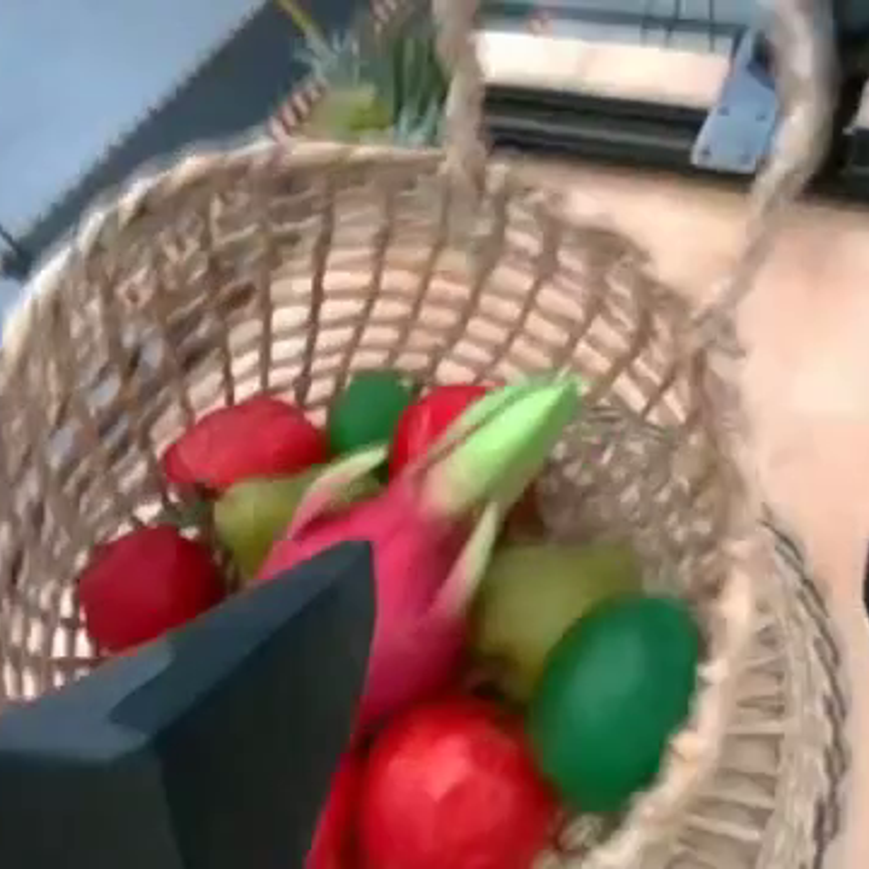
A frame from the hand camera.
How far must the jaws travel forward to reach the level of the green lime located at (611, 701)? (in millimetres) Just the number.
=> 121
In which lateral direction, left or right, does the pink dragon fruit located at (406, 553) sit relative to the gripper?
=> left
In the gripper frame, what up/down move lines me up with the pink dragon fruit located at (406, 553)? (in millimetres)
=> down: 77
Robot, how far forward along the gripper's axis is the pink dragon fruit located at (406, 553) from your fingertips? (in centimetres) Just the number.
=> 15.2
